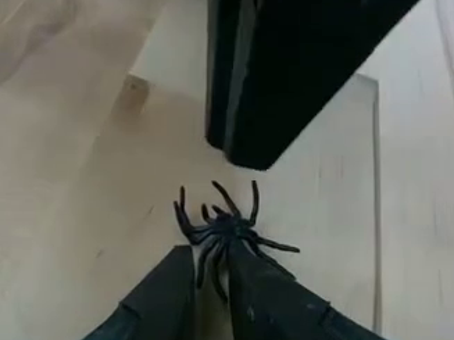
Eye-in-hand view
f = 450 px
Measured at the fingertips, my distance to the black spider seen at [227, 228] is 1.4 centimetres.
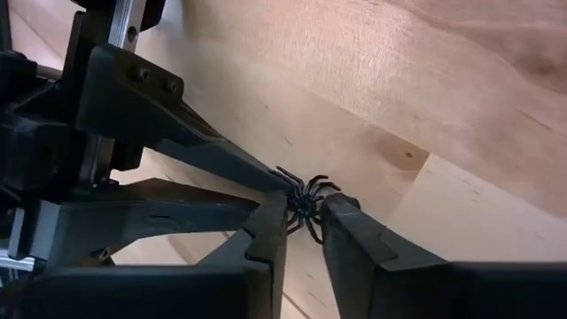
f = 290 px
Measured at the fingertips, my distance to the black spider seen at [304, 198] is 0.4 centimetres.
